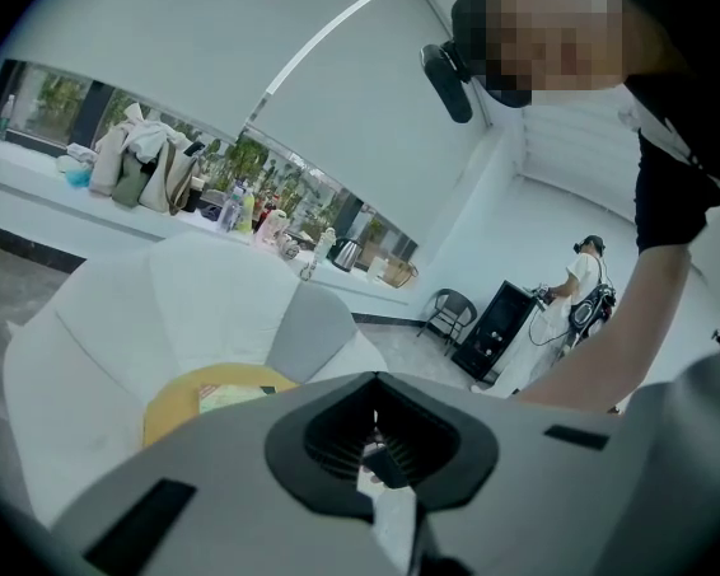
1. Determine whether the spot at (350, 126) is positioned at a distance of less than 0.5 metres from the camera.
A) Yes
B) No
B
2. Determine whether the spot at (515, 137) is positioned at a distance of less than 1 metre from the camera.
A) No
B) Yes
A
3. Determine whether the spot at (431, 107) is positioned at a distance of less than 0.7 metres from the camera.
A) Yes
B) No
B
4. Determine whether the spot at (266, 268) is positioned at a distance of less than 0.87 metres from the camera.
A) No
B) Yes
B
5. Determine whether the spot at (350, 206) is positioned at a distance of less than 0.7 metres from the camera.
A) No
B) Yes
A
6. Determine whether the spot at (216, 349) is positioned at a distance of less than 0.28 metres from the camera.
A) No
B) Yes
A
